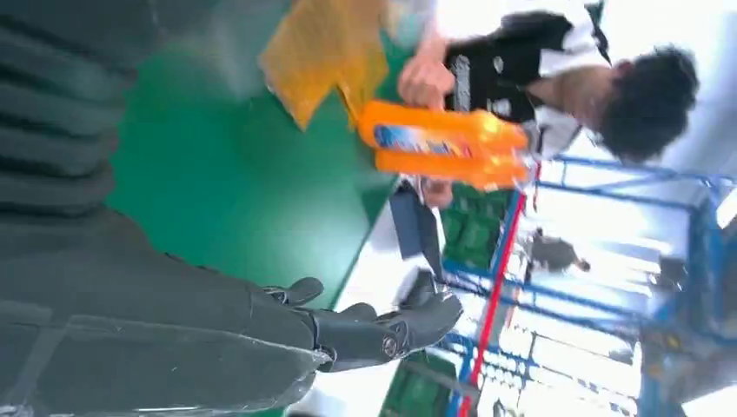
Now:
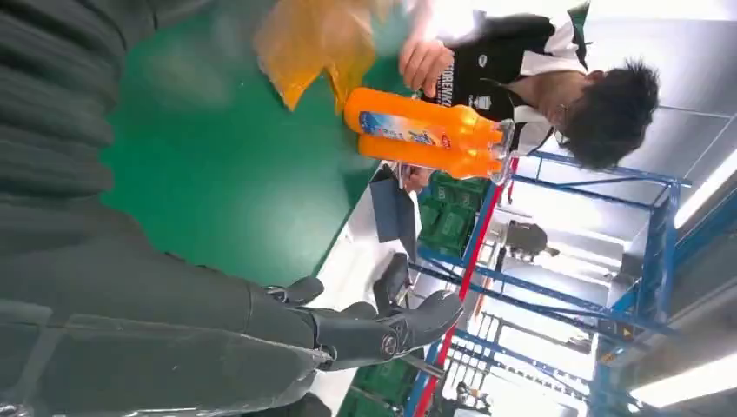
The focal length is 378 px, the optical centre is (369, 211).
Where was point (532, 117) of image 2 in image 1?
[556, 118]
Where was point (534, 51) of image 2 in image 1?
[551, 49]
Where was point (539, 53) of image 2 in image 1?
[557, 51]
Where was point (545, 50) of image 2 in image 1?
[563, 47]
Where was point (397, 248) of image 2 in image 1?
[421, 264]
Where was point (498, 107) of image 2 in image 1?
[518, 110]
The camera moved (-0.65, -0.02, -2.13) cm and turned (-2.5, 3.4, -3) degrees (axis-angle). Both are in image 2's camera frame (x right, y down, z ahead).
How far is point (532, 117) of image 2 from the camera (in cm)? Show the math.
In image 1: (556, 118)
Lens distortion: small
Without the rotation = (556, 118) rotated by (2.5, -3.4, 3) degrees = (536, 112)
Parallax in y = 112 − 117 = -5 px, too small to triangulate
Estimated depth ≈ 97.9 cm
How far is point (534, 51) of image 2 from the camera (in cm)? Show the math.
In image 1: (551, 49)
Lens distortion: small
Without the rotation = (551, 49) rotated by (2.5, -3.4, 3) degrees = (536, 43)
Parallax in y = 43 − 51 = -8 px, too small to triangulate
Estimated depth ≈ 92.2 cm
